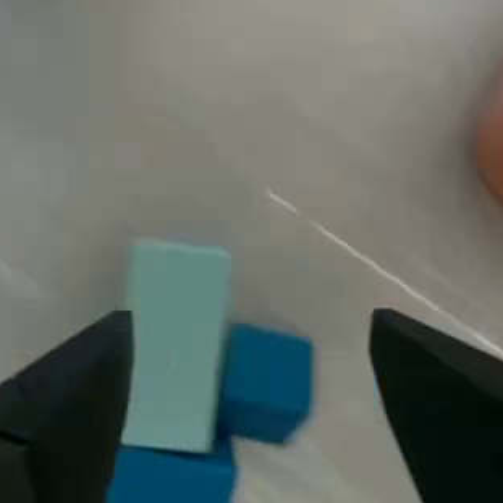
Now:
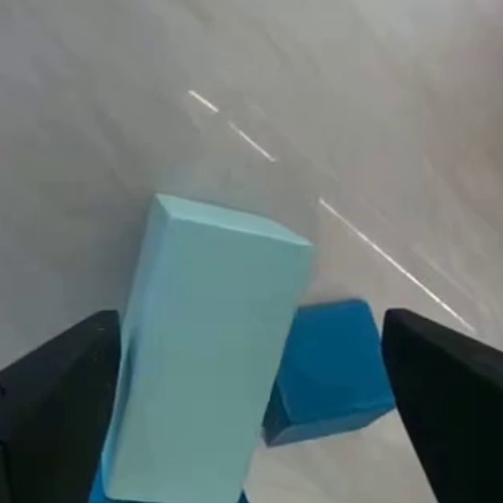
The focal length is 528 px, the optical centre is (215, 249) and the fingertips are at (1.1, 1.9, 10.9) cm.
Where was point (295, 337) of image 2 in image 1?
[236, 346]
